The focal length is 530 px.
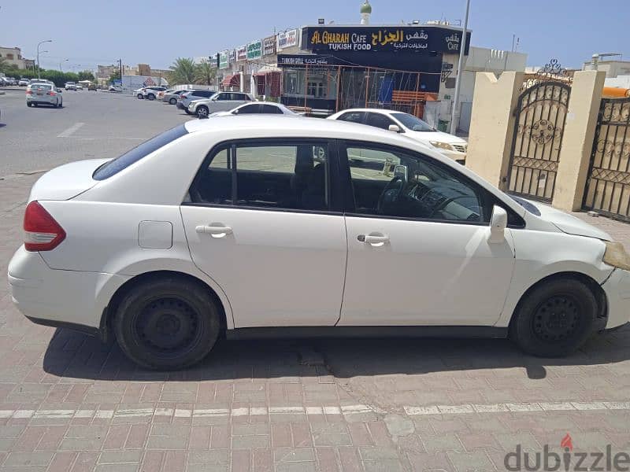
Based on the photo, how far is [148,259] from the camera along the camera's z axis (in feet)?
11.1

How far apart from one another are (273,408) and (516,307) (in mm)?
1980

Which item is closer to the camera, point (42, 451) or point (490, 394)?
point (42, 451)

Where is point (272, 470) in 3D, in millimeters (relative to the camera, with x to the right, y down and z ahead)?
(-226, 1240, 2773)

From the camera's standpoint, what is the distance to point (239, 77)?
50.0 metres

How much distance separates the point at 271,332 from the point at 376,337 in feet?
2.54

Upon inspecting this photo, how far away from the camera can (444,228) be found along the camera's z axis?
3.71 metres

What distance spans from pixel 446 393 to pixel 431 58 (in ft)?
93.1

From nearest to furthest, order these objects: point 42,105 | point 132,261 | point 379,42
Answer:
1. point 132,261
2. point 379,42
3. point 42,105

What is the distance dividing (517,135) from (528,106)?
62 centimetres

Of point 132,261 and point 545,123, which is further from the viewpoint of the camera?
point 545,123

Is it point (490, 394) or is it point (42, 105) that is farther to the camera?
point (42, 105)

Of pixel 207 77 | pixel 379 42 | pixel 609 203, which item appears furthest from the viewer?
pixel 207 77

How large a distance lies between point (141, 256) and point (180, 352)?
0.76 meters

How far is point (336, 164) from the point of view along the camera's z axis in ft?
12.2

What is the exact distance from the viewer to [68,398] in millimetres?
3316

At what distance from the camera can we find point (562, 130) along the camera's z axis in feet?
32.6

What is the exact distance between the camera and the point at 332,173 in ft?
12.1

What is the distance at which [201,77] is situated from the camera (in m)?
71.5

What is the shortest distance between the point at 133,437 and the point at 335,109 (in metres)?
29.7

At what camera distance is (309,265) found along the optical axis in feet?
11.6

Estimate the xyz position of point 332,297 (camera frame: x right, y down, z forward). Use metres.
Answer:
(0.12, 0.43, 3.65)

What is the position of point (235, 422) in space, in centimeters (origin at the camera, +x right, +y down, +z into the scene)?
(-48, 112, 316)
